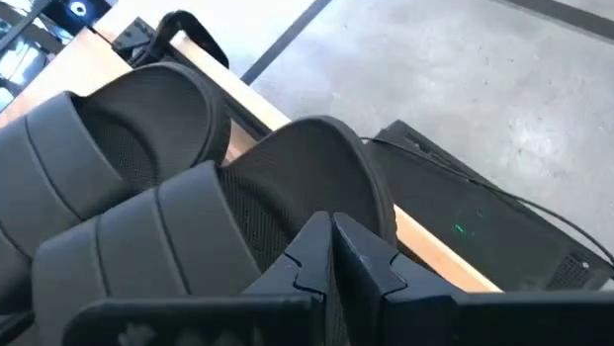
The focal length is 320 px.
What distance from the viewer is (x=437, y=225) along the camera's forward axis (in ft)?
1.994

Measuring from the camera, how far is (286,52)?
1.450m

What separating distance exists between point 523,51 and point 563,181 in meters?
0.500

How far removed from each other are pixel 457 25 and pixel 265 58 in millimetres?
818

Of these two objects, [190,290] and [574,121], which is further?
[574,121]

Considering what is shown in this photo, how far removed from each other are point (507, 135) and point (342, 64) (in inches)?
26.64

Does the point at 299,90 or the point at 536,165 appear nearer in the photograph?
the point at 536,165

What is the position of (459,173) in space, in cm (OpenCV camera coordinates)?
(30.2, 0.1, 63.3)

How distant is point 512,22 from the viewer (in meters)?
1.204

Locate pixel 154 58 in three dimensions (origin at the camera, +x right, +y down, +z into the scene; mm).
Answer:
(-197, -148, 413)

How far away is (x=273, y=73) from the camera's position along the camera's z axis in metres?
1.421

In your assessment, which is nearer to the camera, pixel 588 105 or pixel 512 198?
pixel 512 198

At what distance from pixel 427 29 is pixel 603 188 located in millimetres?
818

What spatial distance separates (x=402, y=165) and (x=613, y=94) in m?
0.911

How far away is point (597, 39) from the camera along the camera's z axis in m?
1.109

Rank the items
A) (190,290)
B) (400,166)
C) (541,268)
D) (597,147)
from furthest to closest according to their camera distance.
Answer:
(597,147), (400,166), (541,268), (190,290)

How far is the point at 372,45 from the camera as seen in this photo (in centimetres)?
133.7

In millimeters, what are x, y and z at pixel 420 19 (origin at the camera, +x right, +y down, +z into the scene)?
(470, -635, 1316)

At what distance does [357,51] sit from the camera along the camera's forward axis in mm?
1347

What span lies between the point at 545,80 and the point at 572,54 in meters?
0.143

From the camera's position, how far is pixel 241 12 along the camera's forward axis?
1.637 m

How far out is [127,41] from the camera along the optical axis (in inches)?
17.47

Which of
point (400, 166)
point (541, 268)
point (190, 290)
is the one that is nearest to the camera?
point (190, 290)
